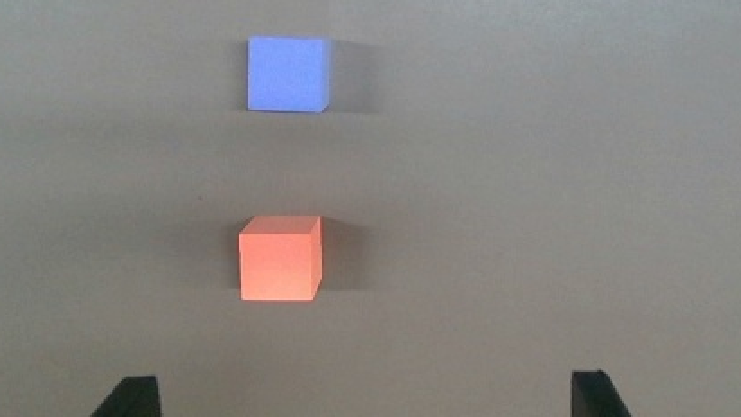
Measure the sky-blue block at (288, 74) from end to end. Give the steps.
Actual size: about 6.6 cm
Endpoints: (249, 74), (330, 74)
Size in the image = 330 - 249 = 81 px
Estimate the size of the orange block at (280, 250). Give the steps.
Actual size: about 7.3 cm
Endpoints: (280, 216), (280, 299)
Size in the image = 299 - 216 = 83 px
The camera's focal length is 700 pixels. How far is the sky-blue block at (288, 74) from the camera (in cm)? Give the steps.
Depth = focal length * actual size / size in the image = 700 * 6.6 / 81 = 57.0 cm
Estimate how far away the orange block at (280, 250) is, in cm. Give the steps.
Depth = focal length * actual size / size in the image = 700 * 7.3 / 83 = 61.6 cm
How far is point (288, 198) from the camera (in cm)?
64.6
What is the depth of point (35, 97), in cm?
63.6
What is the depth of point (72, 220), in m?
0.654
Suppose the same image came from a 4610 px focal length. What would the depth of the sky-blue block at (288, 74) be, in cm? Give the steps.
Depth = focal length * actual size / size in the image = 4610 * 6.6 / 81 = 375.6 cm
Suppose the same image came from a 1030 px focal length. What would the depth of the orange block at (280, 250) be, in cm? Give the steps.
Depth = focal length * actual size / size in the image = 1030 * 7.3 / 83 = 90.6 cm
